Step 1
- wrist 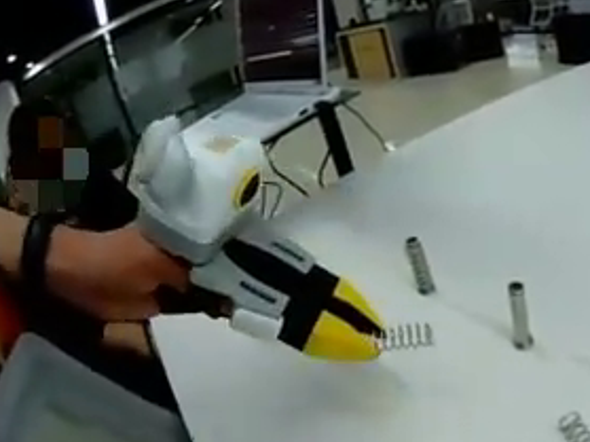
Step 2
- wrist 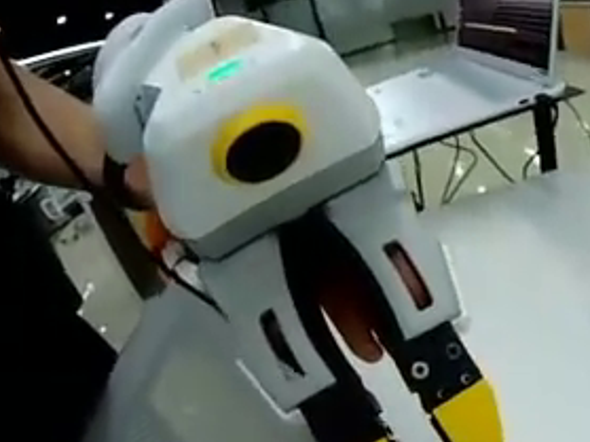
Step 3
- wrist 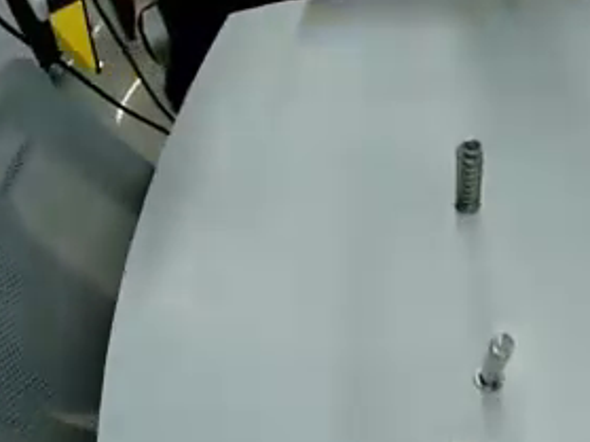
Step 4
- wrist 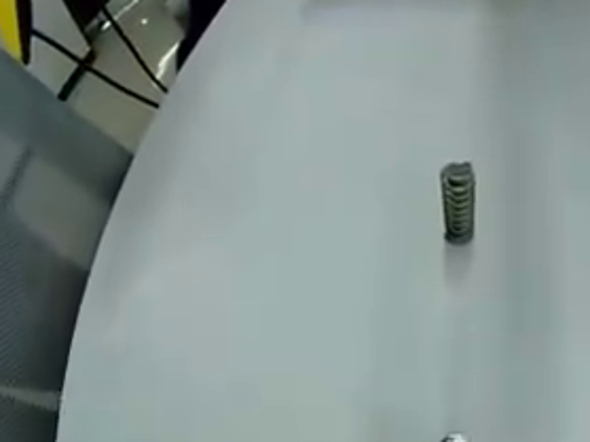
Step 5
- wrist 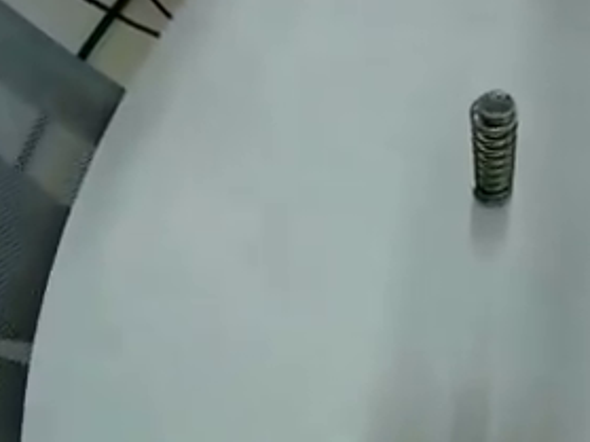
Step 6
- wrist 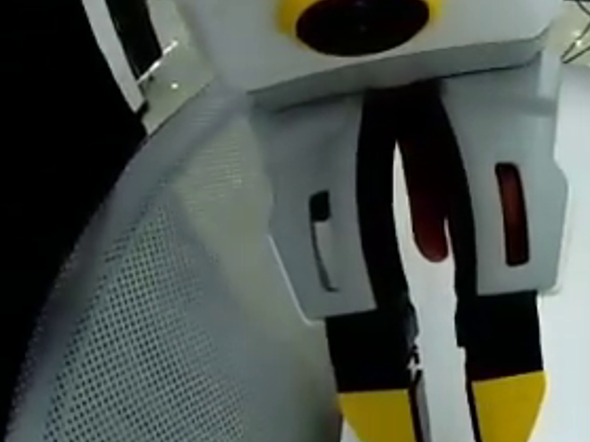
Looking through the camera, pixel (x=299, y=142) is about 0.12 m away.
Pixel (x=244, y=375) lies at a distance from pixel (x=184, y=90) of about 2.45 m.
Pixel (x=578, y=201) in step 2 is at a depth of 0.49 m.
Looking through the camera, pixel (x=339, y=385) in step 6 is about 0.12 m away.
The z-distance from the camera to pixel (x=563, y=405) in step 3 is 0.19 m.
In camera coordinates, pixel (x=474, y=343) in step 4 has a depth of 0.20 m.
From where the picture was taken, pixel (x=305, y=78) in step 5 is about 0.24 m away.
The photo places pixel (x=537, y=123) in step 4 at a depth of 0.26 m.
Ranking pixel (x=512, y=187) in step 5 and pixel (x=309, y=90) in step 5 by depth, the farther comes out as pixel (x=309, y=90) in step 5.
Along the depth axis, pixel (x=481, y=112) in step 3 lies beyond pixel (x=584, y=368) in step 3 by 0.13 m.
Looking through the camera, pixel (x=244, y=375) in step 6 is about 0.30 m away.
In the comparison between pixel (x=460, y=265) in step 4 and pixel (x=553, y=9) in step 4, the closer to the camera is pixel (x=460, y=265) in step 4.
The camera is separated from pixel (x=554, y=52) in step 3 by 0.36 m.
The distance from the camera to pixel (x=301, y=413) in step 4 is 0.21 m.
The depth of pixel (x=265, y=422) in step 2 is 0.34 m.
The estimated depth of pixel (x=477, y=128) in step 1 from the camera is 0.73 m.
